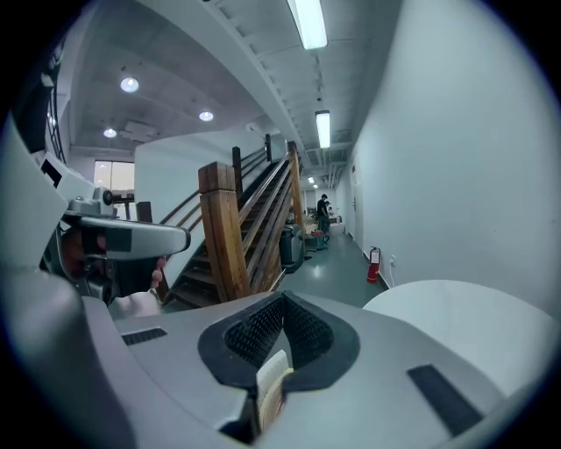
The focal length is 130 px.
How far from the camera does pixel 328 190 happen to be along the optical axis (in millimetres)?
4737

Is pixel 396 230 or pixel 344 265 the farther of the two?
pixel 344 265

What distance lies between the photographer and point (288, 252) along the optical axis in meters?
2.056

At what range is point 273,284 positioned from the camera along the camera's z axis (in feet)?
5.321

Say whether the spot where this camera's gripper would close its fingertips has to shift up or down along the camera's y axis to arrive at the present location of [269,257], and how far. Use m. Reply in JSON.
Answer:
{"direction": "down", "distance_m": 0.313}

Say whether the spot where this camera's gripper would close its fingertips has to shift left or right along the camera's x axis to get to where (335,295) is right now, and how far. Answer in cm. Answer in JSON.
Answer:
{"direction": "right", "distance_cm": 61.6}

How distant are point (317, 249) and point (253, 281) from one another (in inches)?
83.05

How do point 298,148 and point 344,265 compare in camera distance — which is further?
point 298,148

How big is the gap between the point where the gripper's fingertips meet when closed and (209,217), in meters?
0.724

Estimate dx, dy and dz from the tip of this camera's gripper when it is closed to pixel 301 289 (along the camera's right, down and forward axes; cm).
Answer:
(23.5, 77.8, 154.0)

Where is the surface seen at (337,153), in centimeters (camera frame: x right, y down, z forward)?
(149.2, -207.7, 336.4)

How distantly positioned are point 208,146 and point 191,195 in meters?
1.149

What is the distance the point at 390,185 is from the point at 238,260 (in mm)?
1581

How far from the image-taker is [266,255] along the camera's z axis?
4.946ft

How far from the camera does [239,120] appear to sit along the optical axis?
9.472ft

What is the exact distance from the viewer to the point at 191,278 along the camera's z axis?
149.8 cm

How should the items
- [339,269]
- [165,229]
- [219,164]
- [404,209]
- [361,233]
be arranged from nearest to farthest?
1. [165,229]
2. [219,164]
3. [404,209]
4. [339,269]
5. [361,233]

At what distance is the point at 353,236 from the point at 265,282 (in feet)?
9.890

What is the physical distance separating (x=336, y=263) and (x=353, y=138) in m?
2.578

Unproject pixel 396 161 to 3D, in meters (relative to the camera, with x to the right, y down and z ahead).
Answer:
(1.034, -0.601, 0.937)

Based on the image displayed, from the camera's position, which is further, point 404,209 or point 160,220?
point 160,220

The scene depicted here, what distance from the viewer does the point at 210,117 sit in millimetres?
2166

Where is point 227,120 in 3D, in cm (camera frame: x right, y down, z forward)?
(-138.9, -258.5, 257.5)

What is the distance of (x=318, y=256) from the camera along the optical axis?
2.725 metres

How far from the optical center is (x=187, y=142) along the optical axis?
180.2 centimetres

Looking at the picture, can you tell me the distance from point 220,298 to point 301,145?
10.591 feet

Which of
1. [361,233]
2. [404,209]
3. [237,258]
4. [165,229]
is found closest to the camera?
[165,229]
